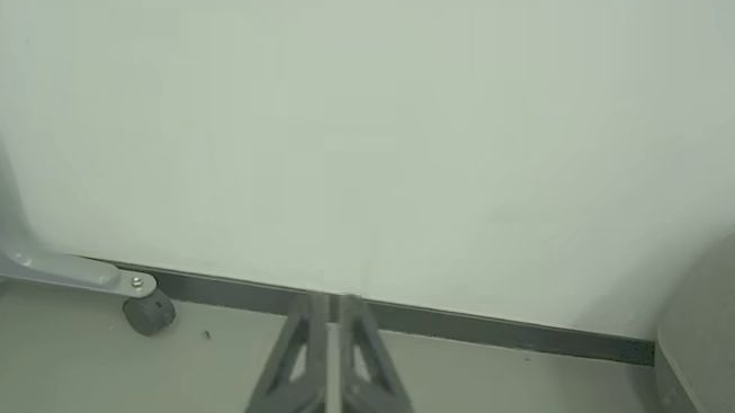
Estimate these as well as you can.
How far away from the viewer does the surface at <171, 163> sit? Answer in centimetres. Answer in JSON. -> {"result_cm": 64.6}
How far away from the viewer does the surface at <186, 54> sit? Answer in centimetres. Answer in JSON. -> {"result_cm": 58.8}
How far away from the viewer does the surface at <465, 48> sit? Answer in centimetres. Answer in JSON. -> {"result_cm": 59.7}
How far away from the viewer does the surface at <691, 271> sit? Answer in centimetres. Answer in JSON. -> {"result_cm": 71.2}
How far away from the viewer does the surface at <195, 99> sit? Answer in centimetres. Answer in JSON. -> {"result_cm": 61.1}
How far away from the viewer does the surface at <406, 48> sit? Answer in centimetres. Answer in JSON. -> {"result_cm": 59.6}
